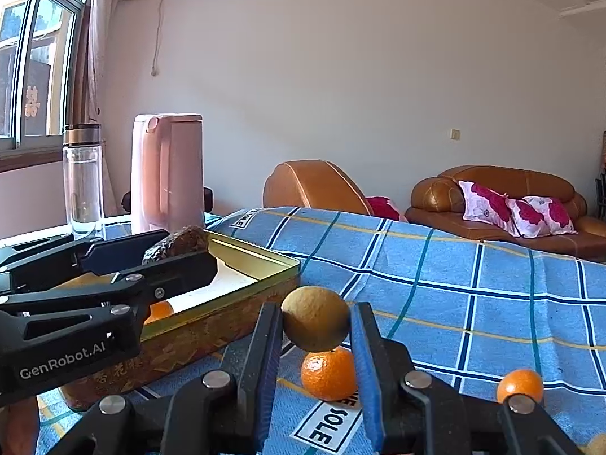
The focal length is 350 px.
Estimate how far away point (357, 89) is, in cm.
258.4
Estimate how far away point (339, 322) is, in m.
0.12
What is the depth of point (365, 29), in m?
2.47
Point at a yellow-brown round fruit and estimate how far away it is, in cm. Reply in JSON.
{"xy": [316, 314], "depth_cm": 12.1}
